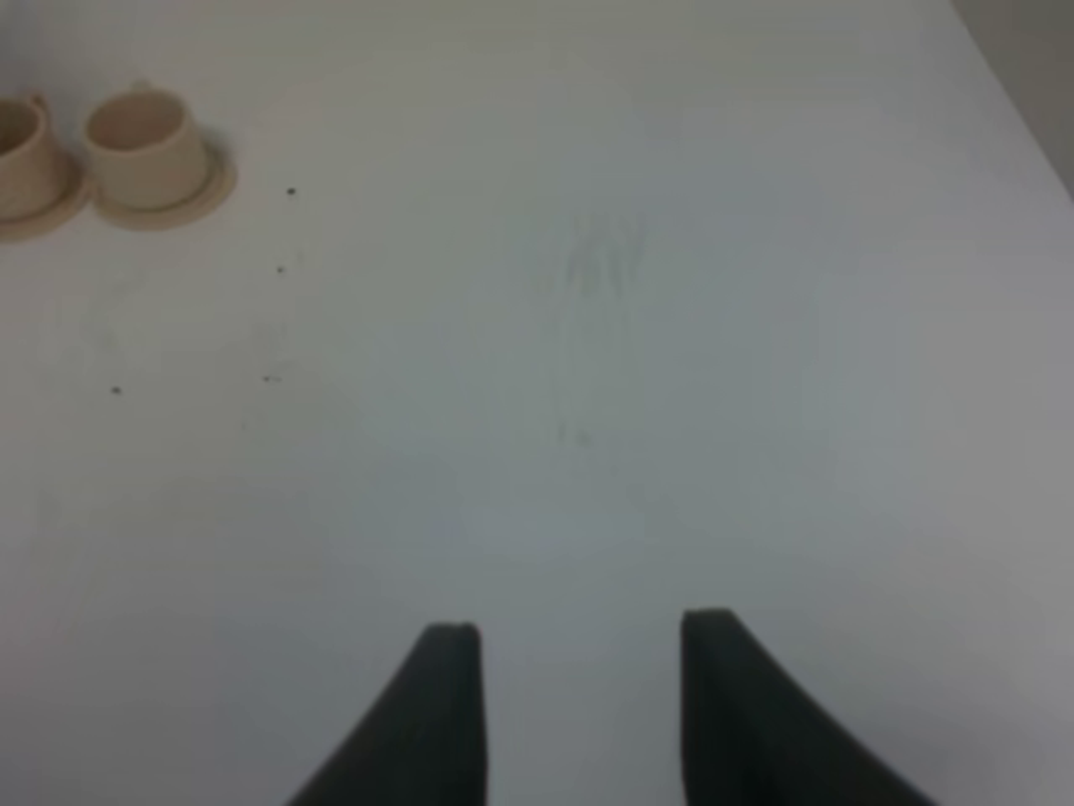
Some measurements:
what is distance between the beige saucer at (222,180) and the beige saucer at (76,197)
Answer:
approximately 2.9 in
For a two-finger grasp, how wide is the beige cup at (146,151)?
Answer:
approximately 2.2 in
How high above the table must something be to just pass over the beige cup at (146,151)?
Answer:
approximately 1.7 in
